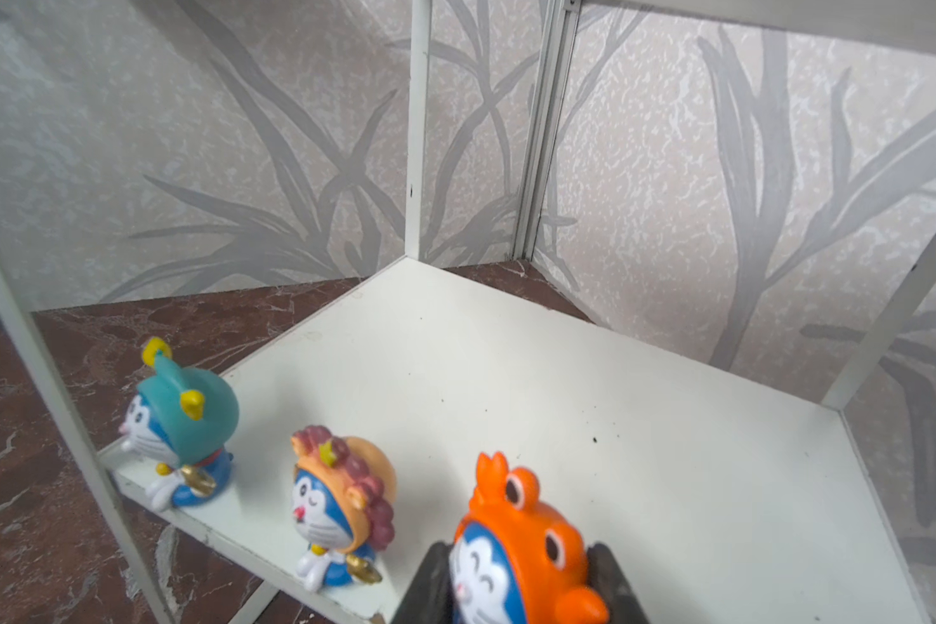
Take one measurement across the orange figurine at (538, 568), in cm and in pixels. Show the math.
True size ≈ 2.4 cm
Edge pixels: (454, 598), (585, 552)
Size in the image = √((585 - 454)² + (598 - 552)²) = 139 px
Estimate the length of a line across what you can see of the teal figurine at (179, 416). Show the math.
True size ≈ 4.7 cm
Edge pixels: (167, 507), (186, 367)
Size in the image = √((186 - 167)² + (507 - 367)²) = 141 px
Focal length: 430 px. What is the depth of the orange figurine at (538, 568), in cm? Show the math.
Distance from the camera = focal length · true size / size in the image = 430 · 2.4 / 139 = 7.4 cm
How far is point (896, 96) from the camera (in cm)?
33.7
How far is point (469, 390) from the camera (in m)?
0.212
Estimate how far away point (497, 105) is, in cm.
64.7
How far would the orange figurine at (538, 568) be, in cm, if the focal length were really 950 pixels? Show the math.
Distance from the camera = focal length · true size / size in the image = 950 · 2.4 / 139 = 16.4 cm
